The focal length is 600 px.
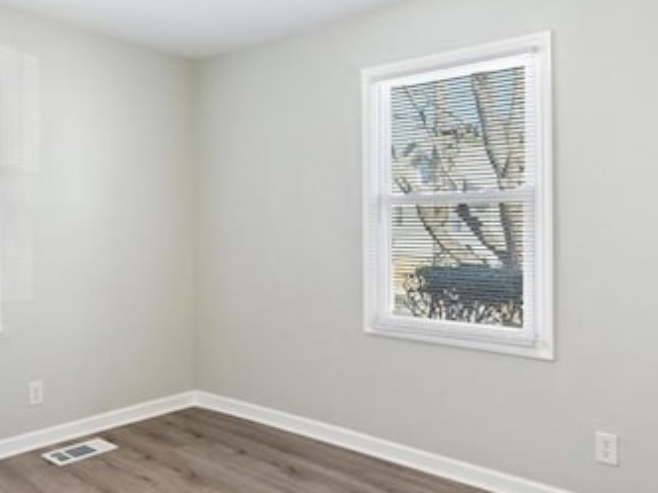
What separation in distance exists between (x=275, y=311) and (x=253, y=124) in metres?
1.25

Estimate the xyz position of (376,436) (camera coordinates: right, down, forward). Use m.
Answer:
(0.25, 1.08, 3.42)

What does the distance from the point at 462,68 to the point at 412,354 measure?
1514mm

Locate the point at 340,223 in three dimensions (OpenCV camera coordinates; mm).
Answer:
(54, -134, 3577)

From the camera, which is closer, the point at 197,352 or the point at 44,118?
the point at 44,118

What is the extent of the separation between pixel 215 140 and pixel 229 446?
2.08 metres

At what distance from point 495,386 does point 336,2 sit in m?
2.16

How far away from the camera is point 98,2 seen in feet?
10.4

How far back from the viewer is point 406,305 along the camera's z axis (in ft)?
11.2

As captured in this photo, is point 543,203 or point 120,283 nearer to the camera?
point 543,203

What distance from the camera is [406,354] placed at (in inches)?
131

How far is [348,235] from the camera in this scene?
354 centimetres

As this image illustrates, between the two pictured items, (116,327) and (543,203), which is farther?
(116,327)

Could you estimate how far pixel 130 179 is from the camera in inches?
152

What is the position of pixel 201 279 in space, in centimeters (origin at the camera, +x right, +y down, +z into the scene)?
(-95, 24, 431)

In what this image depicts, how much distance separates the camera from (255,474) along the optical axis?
310 cm

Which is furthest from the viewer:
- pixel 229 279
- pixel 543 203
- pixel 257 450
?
pixel 229 279

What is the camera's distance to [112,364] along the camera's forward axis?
12.3ft

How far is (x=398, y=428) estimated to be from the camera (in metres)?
3.34

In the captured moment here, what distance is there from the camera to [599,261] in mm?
2766

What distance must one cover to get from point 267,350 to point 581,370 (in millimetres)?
1901

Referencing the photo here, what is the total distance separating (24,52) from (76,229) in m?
1.06

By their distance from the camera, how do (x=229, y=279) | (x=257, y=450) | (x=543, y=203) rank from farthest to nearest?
1. (x=229, y=279)
2. (x=257, y=450)
3. (x=543, y=203)
